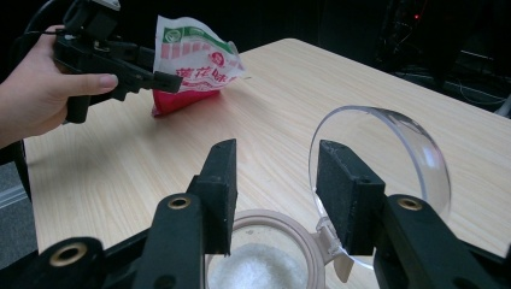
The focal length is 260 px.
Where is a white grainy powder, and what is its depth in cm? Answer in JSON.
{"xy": [259, 267], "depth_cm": 17.8}
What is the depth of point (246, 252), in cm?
19.0
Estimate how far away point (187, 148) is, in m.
0.371
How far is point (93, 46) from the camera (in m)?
0.279
